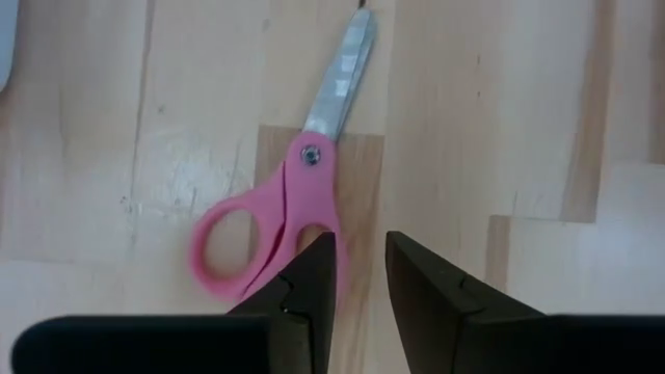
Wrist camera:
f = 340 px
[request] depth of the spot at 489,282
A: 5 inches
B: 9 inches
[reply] A
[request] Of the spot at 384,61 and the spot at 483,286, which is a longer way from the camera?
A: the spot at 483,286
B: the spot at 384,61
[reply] B
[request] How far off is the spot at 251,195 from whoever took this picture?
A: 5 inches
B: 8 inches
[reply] A
